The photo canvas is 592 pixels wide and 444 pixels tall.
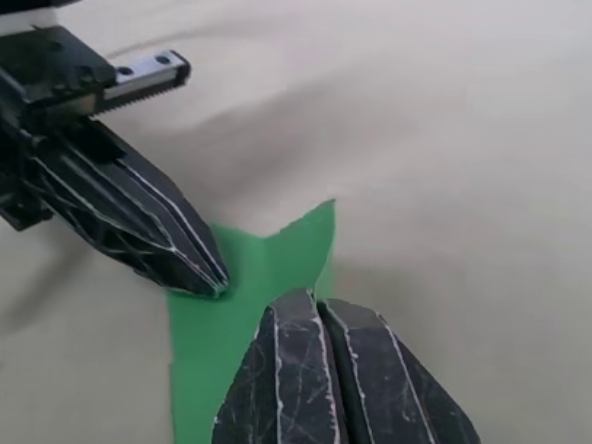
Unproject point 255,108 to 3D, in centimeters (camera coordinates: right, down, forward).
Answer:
(-1.6, -4.6, 23.7)

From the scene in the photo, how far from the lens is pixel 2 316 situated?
0.586 ft

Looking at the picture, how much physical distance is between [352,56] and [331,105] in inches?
1.47

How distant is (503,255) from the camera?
158 mm

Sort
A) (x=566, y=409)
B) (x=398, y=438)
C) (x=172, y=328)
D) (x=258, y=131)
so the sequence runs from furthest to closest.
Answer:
(x=258, y=131) → (x=172, y=328) → (x=566, y=409) → (x=398, y=438)

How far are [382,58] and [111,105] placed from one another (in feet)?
0.40

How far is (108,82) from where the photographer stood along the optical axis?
0.17 metres

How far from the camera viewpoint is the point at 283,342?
2.90 inches

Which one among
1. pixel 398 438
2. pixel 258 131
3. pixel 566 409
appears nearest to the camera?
pixel 398 438

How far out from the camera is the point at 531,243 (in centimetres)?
16.0

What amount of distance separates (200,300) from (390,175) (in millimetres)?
74

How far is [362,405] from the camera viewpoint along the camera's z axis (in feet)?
0.21

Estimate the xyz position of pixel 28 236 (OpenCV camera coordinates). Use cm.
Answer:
(-9.6, 0.5, 20.4)

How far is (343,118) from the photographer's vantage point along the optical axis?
0.22m

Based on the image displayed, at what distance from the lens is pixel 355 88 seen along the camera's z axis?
0.23 m

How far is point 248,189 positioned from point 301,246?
3.8cm

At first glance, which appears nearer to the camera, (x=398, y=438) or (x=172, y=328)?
(x=398, y=438)

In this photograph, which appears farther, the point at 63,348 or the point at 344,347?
the point at 63,348

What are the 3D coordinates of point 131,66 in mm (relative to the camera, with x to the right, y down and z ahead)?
(-50, -48, 176)

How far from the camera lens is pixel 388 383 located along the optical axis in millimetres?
68

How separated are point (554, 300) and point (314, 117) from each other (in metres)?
0.12

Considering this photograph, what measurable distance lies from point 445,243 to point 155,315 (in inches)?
3.41

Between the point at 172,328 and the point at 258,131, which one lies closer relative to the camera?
the point at 172,328
